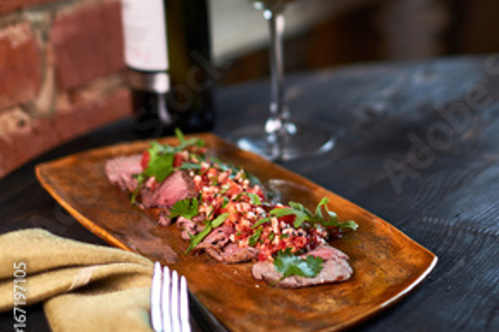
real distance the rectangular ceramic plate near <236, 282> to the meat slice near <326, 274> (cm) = 5
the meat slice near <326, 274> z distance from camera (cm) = 84
